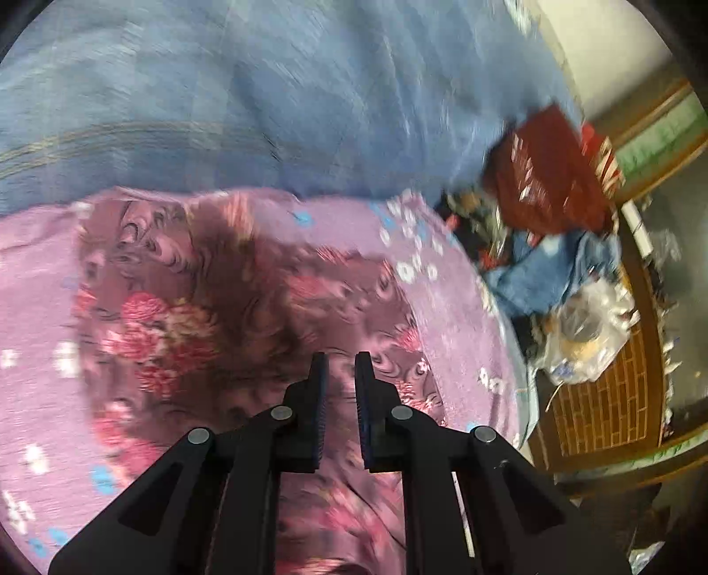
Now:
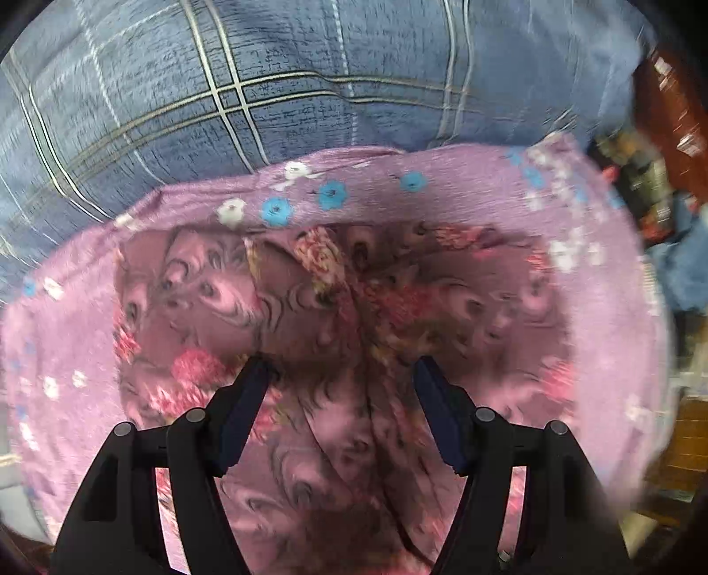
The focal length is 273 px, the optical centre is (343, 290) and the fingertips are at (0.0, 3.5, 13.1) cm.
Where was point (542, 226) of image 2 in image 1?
[392, 252]
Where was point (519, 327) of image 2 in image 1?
[376, 306]
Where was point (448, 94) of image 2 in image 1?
[337, 162]
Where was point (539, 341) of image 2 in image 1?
[391, 315]
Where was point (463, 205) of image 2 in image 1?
[337, 236]
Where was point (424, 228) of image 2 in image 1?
[310, 247]
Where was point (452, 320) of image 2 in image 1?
[333, 298]
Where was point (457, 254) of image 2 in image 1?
[333, 263]
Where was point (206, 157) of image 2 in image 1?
[167, 174]
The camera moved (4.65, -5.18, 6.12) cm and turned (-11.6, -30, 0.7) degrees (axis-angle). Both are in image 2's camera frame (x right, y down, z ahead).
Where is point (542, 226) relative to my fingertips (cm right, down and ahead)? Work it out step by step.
Same point in image 1: (392, 252)
Lens distortion: too large to triangulate
Estimated depth ≈ 16.3 cm
Right of the camera ≈ 15.2 cm
Down from the camera ≈ -4.9 cm
From the fingertips = (right, down, depth) - fingertips = (15.2, -4.9, 16.3) - (0.0, 3.5, 13.1) = (15.2, -8.4, 3.2) cm
Is that point where the fingertips would close? no
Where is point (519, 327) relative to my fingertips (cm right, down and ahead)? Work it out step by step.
Same point in image 1: (376, 306)
Lens distortion: large, but it has little effect on this depth
Corrected for the turn = (376, 306) rotated by (11.6, 30, -0.7) degrees = (550, 245)
Shift in y = 245 - 327 = -82 px
Pixels from centre = 245 - 290 = -45 px
Depth = (focal length * move down - pixels from centre * move ahead) / shift = (273 * (-5.18) - (-45) * 6.12) / (-82) = (-1414.14 - (-275.4)) / (-82) = -1138.74 / (-82) = 13.9 cm
Right of the camera ≈ 10.7 cm
Down from the camera ≈ 2.2 cm
From the fingertips = (right, down, depth) - fingertips = (10.7, 2.2, 13.9) - (0.0, 3.5, 13.1) = (10.7, -1.3, 0.8) cm
Is that point where the fingertips would close? no
